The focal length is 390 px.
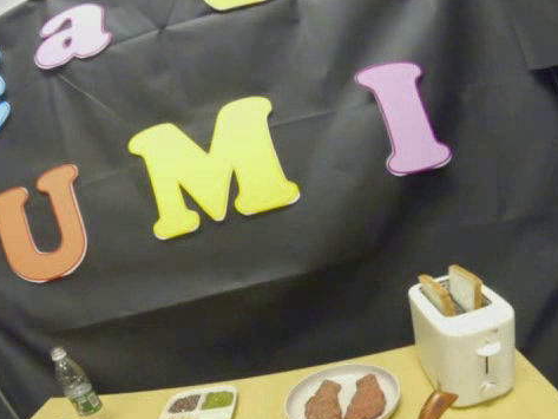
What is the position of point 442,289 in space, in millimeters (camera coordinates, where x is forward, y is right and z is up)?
(527, 251, -127)

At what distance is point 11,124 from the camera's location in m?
0.854

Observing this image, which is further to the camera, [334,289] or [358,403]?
[334,289]

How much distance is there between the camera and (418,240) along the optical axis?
838mm

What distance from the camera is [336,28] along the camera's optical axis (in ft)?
2.784

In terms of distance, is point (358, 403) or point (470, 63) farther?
point (470, 63)

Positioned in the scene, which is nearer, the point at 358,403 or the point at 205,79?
the point at 358,403

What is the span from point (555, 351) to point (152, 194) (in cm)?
117.8

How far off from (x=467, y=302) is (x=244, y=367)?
0.577 meters

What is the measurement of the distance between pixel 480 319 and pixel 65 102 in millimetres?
1060

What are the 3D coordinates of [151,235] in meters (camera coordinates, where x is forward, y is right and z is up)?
(0.875, -0.304, -0.063)

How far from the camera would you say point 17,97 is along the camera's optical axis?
85.3 cm

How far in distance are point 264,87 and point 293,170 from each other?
0.239 meters

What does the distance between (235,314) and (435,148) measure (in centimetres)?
65.1

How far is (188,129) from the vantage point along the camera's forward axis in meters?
0.876

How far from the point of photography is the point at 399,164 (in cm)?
83.9

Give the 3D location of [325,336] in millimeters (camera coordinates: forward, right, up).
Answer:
(853, 113, -339)

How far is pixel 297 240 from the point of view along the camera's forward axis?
856 mm

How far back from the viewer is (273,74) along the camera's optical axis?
0.869 metres

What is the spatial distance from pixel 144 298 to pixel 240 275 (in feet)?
0.811

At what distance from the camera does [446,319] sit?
48.9 centimetres
